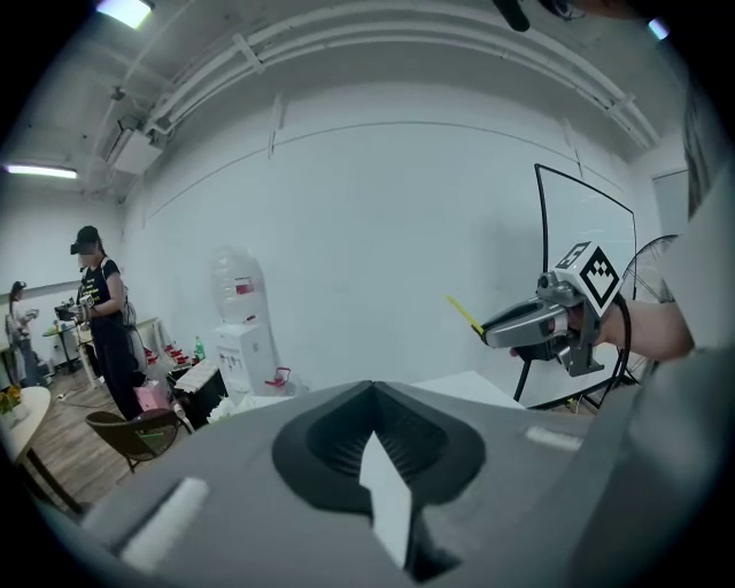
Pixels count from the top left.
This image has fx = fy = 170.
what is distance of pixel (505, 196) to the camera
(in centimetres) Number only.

83.2

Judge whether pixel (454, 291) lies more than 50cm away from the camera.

Yes.

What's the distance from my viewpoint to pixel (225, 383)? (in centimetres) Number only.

94.7

